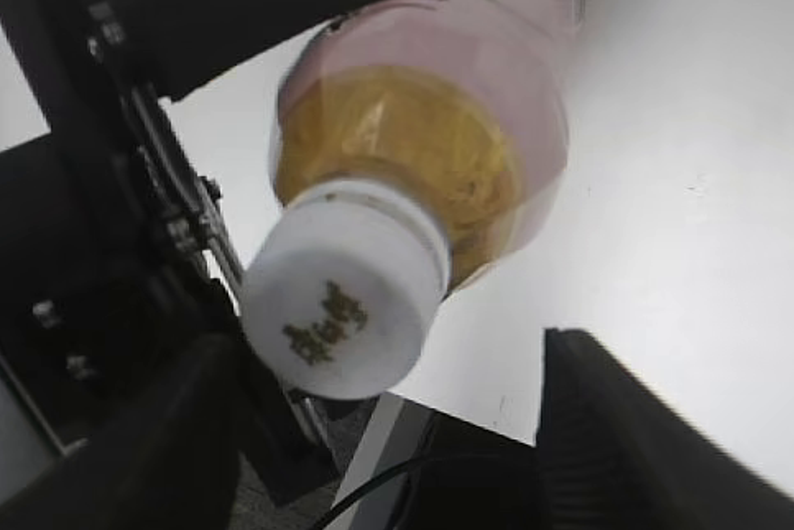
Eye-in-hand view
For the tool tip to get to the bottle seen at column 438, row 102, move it 1 cm to the right, 3 cm up and 3 cm forward.
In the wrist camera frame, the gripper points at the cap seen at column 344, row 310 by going up.
